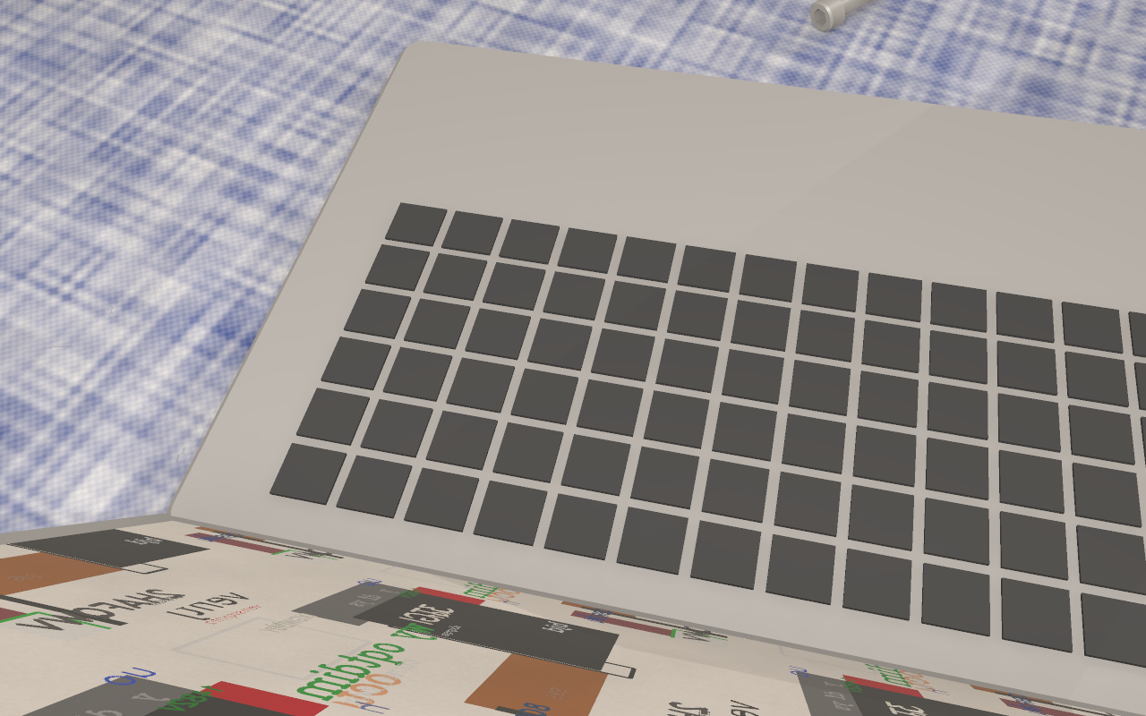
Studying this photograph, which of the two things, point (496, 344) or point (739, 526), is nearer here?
point (739, 526)

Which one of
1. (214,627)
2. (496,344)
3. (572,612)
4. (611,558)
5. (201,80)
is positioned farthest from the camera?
(201,80)

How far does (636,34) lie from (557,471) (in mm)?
209

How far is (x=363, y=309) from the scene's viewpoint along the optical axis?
31.4 cm

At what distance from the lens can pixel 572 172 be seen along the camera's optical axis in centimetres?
34.8

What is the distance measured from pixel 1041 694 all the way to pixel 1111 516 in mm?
54

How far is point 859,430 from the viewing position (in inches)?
11.18

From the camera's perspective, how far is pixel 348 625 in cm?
18.6

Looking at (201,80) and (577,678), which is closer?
(577,678)

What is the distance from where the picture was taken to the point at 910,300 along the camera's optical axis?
12.23 inches

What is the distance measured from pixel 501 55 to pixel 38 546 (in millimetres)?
249

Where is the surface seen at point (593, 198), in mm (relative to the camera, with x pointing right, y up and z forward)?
(7, 53, 341)

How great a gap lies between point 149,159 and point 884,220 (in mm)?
259

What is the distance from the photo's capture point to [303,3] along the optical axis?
0.429 m

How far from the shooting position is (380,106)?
371 millimetres

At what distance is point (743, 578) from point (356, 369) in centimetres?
12.5

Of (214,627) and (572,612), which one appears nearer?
(214,627)

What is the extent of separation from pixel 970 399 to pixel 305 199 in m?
0.228

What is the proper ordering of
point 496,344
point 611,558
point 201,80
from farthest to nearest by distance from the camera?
point 201,80 > point 496,344 > point 611,558

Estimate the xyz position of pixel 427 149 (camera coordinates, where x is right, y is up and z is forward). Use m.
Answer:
(-0.050, 0.072, 0.357)

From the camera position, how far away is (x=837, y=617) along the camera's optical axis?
25.3 cm

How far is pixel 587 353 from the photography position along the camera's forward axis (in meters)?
0.303

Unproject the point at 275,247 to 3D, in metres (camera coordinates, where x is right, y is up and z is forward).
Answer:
(-0.100, 0.037, 0.348)
